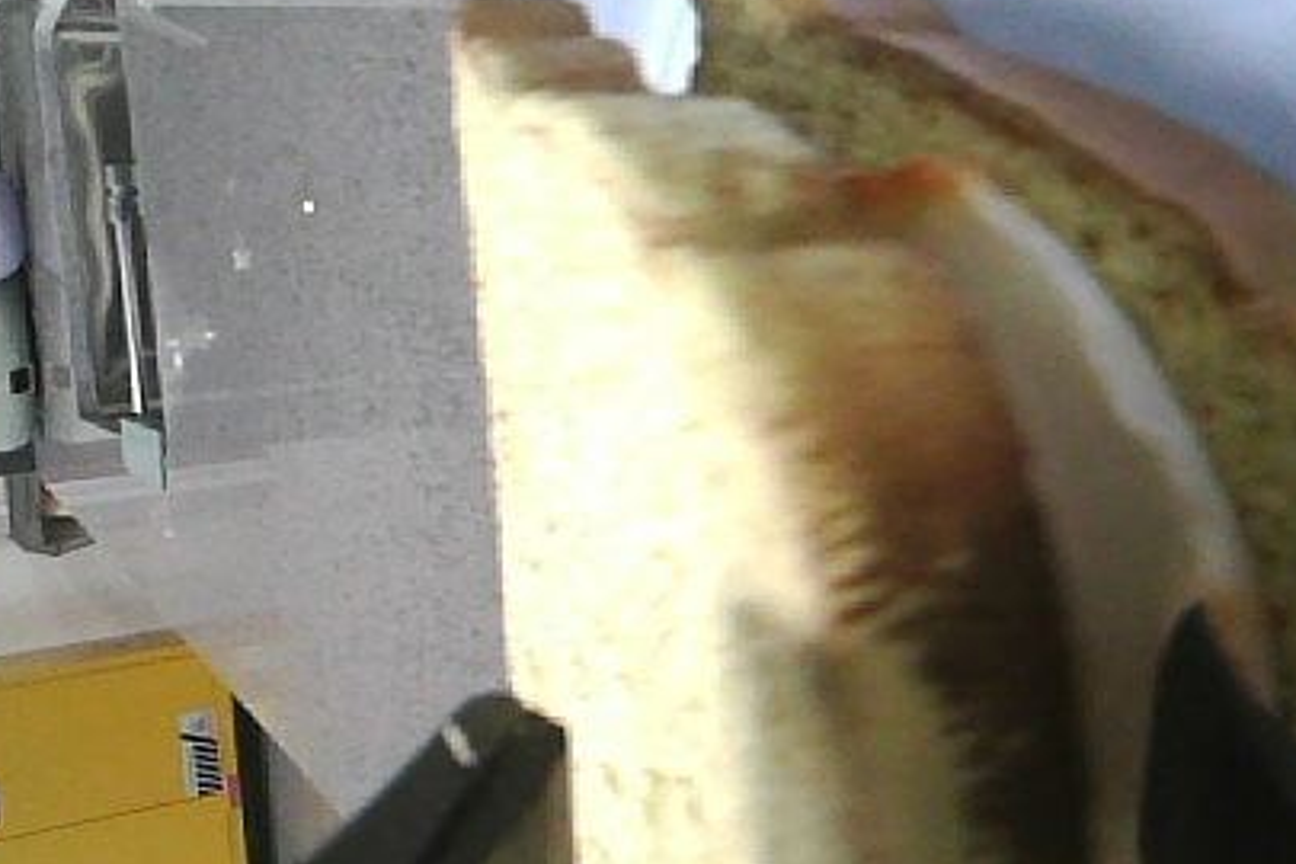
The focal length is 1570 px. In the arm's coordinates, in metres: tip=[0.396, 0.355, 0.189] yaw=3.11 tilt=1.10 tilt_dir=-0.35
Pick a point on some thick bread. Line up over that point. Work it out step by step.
Thick bread: at (785, 625)
Where the gripper would land: (898, 796)
Error right in the image ≈ -0.007 m
Error up in the image ≈ 0.012 m
Image right, in the arm's axes = (cos(yaw), sin(yaw)) = (cos(3.11), sin(3.11)) = (-1.000, 0.032)
Image up, in the arm's axes = (-sin(yaw), cos(yaw)) = (-0.032, -1.000)
Move = error right * image right + error up * image up = -0.007 * (-1.000, 0.032) + 0.012 * (-0.032, -1.000) = (0.007, -0.012) m
New position = tip + move = (0.396, 0.355) + (0.007, -0.012) = (0.403, 0.343) m
Distance to move = sqrt(0.007^2 + (-0.012)^2) = 0.014 m
Already lined up (within 0.02 m)? 0.014 < 0.02, so yes
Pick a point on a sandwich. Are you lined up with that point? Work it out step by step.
Sandwich: at (923, 369)
Where the gripper would land: (898, 796)
Error right in the image ≈ -0.006 m
Error up in the image ≈ 0.032 m
Image right, in the arm's axes = (cos(yaw), sin(yaw)) = (cos(3.11), sin(3.11)) = (-1.000, 0.032)
Image up, in the arm's axes = (-sin(yaw), cos(yaw)) = (-0.032, -1.000)
Move = error right * image right + error up * image up = -0.006 * (-1.000, 0.032) + 0.032 * (-0.032, -1.000) = (0.005, -0.032) m
New position = tip + move = (0.396, 0.355) + (0.005, -0.032) = (0.401, 0.323) m
Distance to move = sqrt(0.005^2 + (-0.032)^2) = 0.032 m
Lined up (within 0.02 m)? 0.032 >= 0.02, so no
